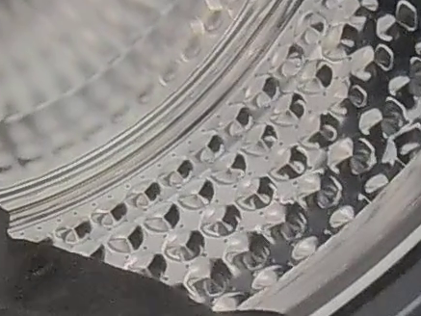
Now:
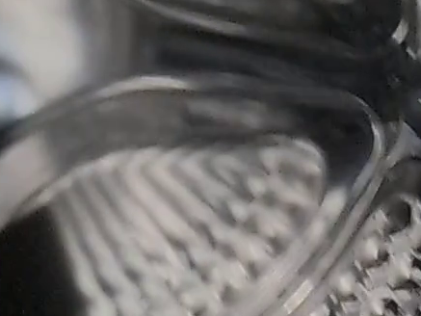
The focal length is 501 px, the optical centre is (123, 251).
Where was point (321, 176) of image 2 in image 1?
out of view
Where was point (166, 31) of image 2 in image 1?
out of view
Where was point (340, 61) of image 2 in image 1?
out of view
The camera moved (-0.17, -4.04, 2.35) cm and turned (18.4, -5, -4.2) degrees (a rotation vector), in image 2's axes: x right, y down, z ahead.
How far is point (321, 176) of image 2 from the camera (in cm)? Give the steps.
Match in image 1: out of view, so can't triangulate
Depth ≈ 31.7 cm
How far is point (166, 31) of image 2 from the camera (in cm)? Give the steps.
Match in image 1: out of view, so can't triangulate
Depth ≈ 22.2 cm
